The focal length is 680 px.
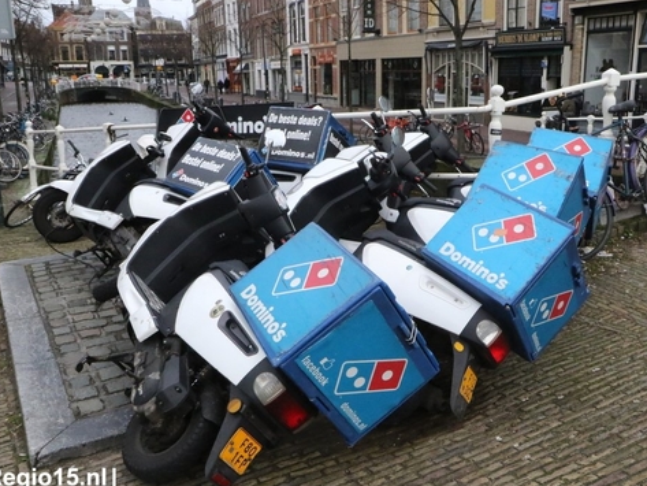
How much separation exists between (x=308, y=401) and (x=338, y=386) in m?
0.23

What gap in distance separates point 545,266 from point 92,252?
4619 mm

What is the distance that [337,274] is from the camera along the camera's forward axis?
2.80 meters

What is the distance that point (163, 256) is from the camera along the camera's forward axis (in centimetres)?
386

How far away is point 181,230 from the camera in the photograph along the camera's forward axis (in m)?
3.86

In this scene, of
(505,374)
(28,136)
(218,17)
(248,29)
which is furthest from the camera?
(218,17)

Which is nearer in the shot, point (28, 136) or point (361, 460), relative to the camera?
point (361, 460)

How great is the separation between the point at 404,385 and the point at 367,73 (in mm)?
33809

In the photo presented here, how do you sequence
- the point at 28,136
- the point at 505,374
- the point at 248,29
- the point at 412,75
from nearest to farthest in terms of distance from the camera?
the point at 505,374
the point at 28,136
the point at 412,75
the point at 248,29

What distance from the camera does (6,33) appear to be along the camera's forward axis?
8338 mm

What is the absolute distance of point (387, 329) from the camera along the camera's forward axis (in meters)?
2.79

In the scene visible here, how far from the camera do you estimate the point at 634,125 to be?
10.1 m

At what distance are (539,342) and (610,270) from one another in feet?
9.01

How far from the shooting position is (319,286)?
110 inches

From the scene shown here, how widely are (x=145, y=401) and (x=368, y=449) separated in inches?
42.6

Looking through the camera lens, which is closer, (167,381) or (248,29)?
(167,381)

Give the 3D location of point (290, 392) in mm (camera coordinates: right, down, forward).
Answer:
(-137, 626, 2843)

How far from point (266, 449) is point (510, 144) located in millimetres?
2543

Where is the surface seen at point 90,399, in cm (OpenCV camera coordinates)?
(-131, 88, 388)

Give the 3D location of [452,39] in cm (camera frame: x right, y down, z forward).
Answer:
(501, -793, 2636)

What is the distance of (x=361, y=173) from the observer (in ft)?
14.3

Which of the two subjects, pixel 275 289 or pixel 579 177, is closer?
pixel 275 289

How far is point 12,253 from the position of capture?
7.40 metres
